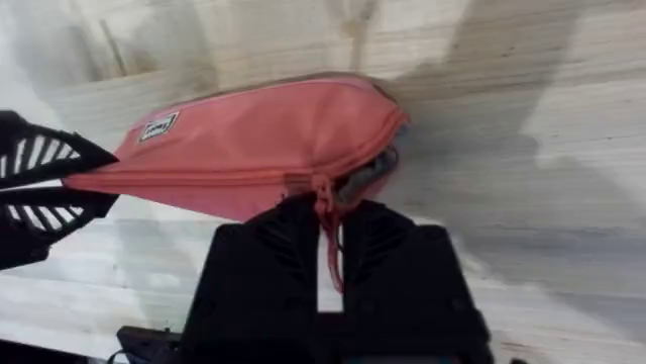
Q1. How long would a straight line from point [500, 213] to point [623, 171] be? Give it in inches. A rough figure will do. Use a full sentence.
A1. distance from point [500, 213] to point [623, 171] is roughly 3 inches

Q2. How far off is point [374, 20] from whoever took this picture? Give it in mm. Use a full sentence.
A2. Seen from the camera, point [374, 20] lies at a depth of 230 millimeters.

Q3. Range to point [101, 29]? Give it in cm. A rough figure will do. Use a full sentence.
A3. The range from the camera to point [101, 29] is 30 centimeters.

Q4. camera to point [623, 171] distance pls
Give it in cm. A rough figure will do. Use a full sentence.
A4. The range from the camera to point [623, 171] is 22 centimeters.

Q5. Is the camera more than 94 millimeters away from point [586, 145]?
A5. Yes

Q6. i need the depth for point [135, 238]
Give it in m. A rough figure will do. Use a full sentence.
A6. Looking through the camera, point [135, 238] is about 0.39 meters away.

